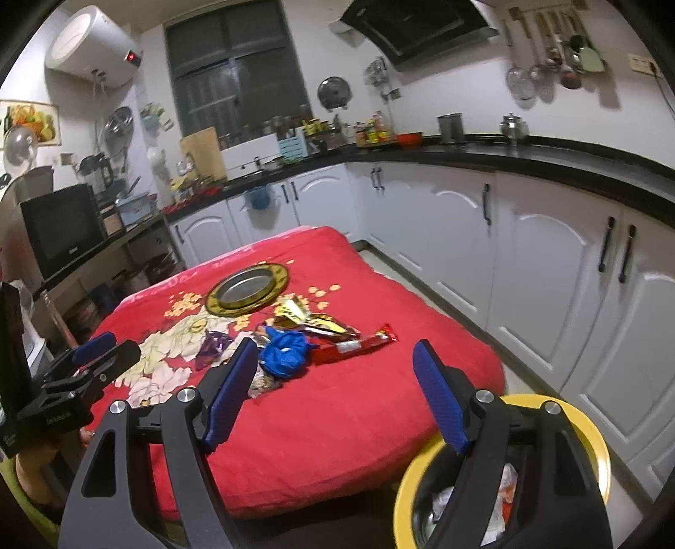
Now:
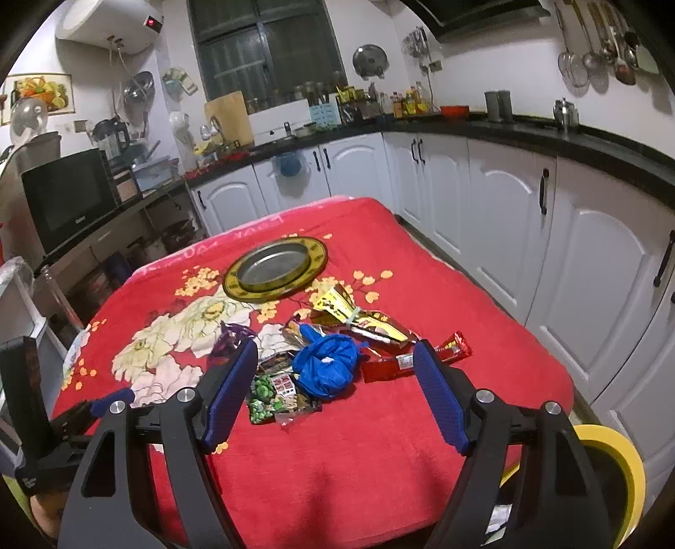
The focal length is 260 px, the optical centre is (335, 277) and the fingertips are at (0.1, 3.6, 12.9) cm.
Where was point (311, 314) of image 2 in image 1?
[275, 321]
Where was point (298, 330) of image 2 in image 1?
[264, 331]
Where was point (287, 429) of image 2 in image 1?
[257, 402]
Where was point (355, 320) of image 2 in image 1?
[307, 321]
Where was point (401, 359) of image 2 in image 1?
[340, 345]
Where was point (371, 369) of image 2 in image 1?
[318, 354]
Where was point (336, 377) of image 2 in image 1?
[292, 360]
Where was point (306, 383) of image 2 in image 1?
[270, 366]
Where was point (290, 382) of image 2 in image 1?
[259, 368]
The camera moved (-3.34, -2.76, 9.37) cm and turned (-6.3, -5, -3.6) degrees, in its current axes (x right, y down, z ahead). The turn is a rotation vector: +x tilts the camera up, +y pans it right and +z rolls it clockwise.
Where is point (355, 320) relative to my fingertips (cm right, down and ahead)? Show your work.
Same point in image 1: (307, 321)
Lens distortion: small
With the camera's turn undone = (307, 321) rotated by (6.3, 5, 3.6) degrees = (328, 291)
Shift in y = 291 − 320 = -29 px
Pixels from centre = 291 − 277 = 14 px
Depth = (focal length × move down − pixels from centre × move ahead) ÷ shift = (260 × (-2.76) − 14 × 9.37) ÷ (-29) = (-717.6 − 131.18) ÷ (-29) = -848.78 ÷ (-29) = 29.3 cm
Right of the camera = (x − centre x) × depth ÷ focal length = (355 − 335) × 29.3 ÷ 260 = 2.3 cm
Down from the camera = (y − centre y) × depth ÷ focal length = (320 − 277) × 29.3 ÷ 260 = 4.8 cm
Offset = (right, down, depth) − fingertips = (2.3, 4.8, 29.3) − (0.1, 3.6, 12.9) = (2.2, 1.2, 16.4) cm
If I closed now, would that point be between the fingertips? no
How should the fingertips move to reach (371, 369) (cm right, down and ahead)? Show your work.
Same point in image 1: (318, 354)
Lens distortion: small
With the camera's turn undone = (318, 354) rotated by (6.3, 5, 3.6) degrees = (337, 323)
Shift in y = 323 − 369 = -46 px
Pixels from centre = 323 − 277 = 46 px
Depth = (focal length × move down − pixels from centre × move ahead) ÷ shift = (260 × (-2.76) − 46 × 9.37) ÷ (-46) = (-717.6 − 431.02) ÷ (-46) = -1148.62 ÷ (-46) = 25.0 cm
Right of the camera ≈ 3.7 cm
Down from the camera ≈ 9.3 cm
Offset = (right, down, depth) − fingertips = (3.7, 9.3, 25.0) − (0.1, 3.6, 12.9) = (3.6, 5.7, 12.1) cm
If I closed now, would that point be between the fingertips? no
